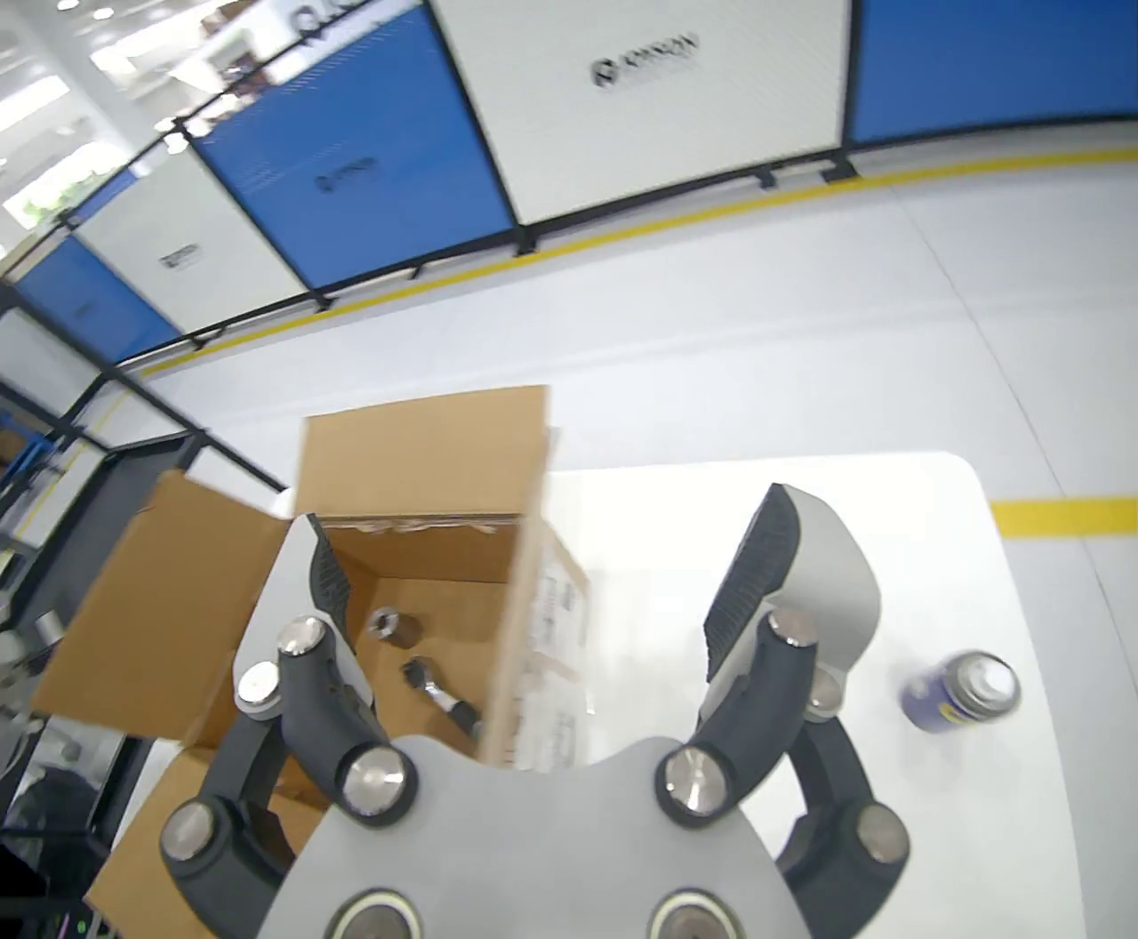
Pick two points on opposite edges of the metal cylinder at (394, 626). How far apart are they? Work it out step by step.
True span: about 6.3 cm
Endpoints: (369, 615), (420, 638)
Span in pixels = sqrt((420 - 369)^2 + (638 - 615)^2) = 56 px
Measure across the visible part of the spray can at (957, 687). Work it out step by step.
True span: about 4.0 cm
Endpoints: (949, 660), (970, 724)
Span in pixels = sqrt((970 - 949)^2 + (724 - 660)^2) = 67 px
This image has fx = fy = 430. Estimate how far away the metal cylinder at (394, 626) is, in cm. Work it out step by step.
Depth = focal length * true span / span in pixels = 430 * 6.3 / 56 = 48.4 cm
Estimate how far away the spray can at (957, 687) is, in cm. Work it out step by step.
Depth = focal length * true span / span in pixels = 430 * 4.0 / 67 = 25.7 cm
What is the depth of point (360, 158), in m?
2.047
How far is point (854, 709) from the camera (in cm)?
34.3
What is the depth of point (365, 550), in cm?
50.2
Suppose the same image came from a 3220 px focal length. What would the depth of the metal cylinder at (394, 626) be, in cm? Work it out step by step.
Depth = focal length * true span / span in pixels = 3220 * 6.3 / 56 = 362.2 cm
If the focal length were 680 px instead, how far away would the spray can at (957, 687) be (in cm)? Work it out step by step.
Depth = focal length * true span / span in pixels = 680 * 4.0 / 67 = 40.6 cm
